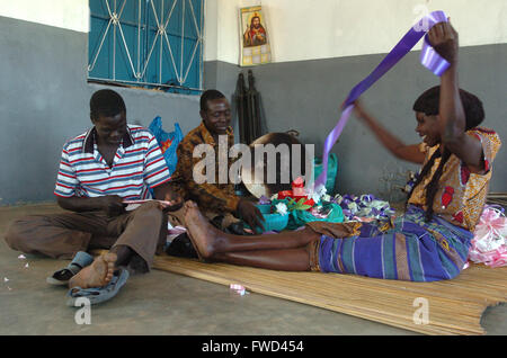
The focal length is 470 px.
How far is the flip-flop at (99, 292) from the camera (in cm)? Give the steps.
Opposite edges: (67, 301), (129, 276)
Physical size ≈ 25.3 cm
Size in pixels = √((129 − 67)² + (301 − 276)²) = 67 px
Depth = focal length × physical size ÷ size in pixels = 470 × 25.3 ÷ 67 = 177.5 cm
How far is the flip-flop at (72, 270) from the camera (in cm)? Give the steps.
Opposite edges: (52, 284), (88, 253)
Physical size ≈ 20.4 cm
Size in pixels = √((88 − 52)² + (284 − 253)²) = 48 px
Depth = focal length × physical size ÷ size in pixels = 470 × 20.4 ÷ 48 = 199.8 cm
